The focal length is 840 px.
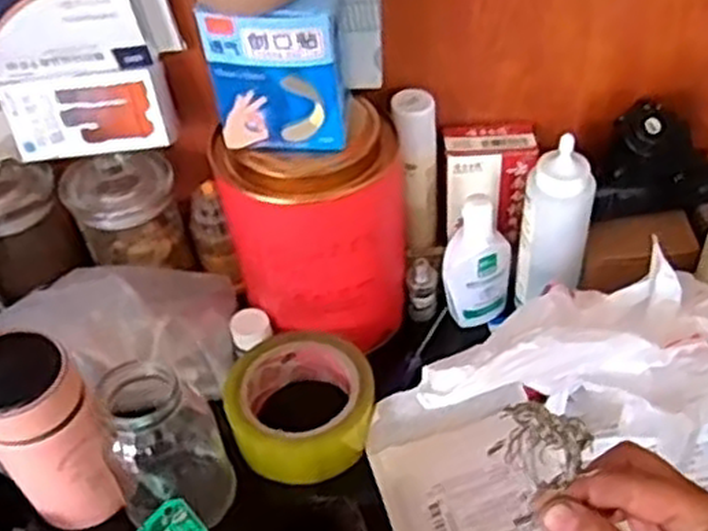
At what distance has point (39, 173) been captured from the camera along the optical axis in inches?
26.53

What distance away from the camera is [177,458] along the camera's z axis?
0.593 meters

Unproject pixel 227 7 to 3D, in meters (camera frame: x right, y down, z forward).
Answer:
(-0.066, -0.141, 0.506)

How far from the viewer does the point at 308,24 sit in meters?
0.509

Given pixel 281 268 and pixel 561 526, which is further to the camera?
pixel 281 268

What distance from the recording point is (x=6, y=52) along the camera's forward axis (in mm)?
615

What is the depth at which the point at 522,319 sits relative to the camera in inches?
22.77

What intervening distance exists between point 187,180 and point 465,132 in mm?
216

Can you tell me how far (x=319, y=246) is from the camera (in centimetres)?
58.1

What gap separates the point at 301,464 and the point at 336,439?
3.0 centimetres

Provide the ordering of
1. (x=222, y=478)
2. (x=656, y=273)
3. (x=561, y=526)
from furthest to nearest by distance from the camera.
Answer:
(x=222, y=478), (x=656, y=273), (x=561, y=526)

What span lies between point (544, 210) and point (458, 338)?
5.56 inches

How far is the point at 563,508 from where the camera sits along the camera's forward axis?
339mm

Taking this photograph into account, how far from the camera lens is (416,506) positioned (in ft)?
1.866

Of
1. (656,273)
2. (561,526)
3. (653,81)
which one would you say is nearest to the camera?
(561,526)

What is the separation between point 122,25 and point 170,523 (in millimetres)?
323

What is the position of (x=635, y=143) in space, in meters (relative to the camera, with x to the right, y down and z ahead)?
(0.212, -0.090, 0.619)

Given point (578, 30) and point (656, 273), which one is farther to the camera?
point (578, 30)

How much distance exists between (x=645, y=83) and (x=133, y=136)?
15.02 inches

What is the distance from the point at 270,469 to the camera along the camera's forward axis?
60.0cm

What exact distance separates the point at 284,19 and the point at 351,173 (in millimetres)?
123

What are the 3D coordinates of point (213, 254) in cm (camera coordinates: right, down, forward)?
(-10.7, -0.5, 70.3)
